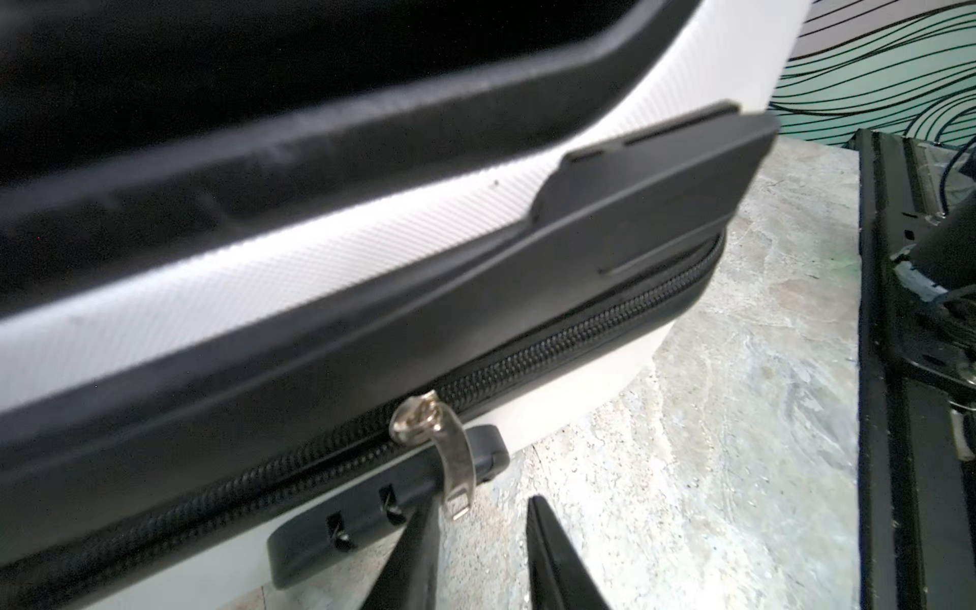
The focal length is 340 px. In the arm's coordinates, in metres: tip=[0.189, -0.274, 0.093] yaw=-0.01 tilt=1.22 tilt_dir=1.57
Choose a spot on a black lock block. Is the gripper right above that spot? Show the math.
Black lock block: pixel (391, 506)
Going straight down, the gripper lands at: (489, 560)
Error right in the image ≈ -0.027 m
Error up in the image ≈ 0.000 m
Image right, in the arm's axes = (cos(yaw), sin(yaw)) = (cos(-0.01), sin(-0.01)) = (1.000, -0.010)
Image up, in the arm's axes = (-sin(yaw), cos(yaw)) = (0.010, 1.000)
Move = error right · image right + error up · image up = -0.027 · (1.000, -0.010) + 0.000 · (0.010, 1.000) = (-0.027, 0.000) m
Target = tip + move = (0.189, -0.274) + (-0.027, 0.000) = (0.162, -0.274) m
Distance to move = √((-0.027)² + 0.000²) = 0.027 m
Lined up (within 0.02 m)? 0.027 ≥ 0.02, so no
